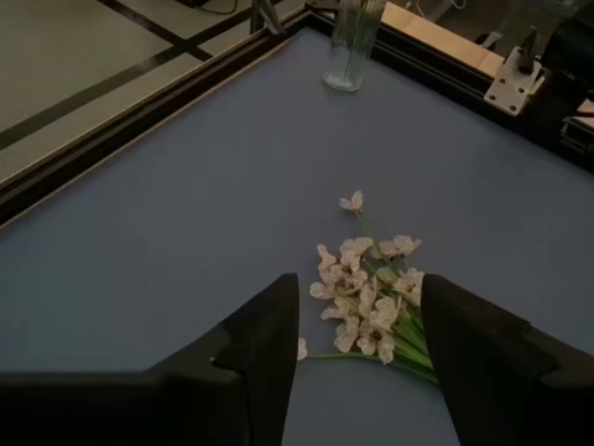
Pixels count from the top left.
i need the depth for point <506, 302>
Answer in centimetres. A rough figure will do. 36
Point <583, 223> is how far from the camera (centimetres)? A rough figure will do. 44
Farther one, point <526, 43> or point <405, 207>? point <526, 43>
Work out how far point <426, 78> is from the camera's viewpoint. Answer in centimetres. A rough figure will do. 55
Using depth, how far is point <506, 302> from point <280, 25> (centimetres)? A rough figure will do. 45
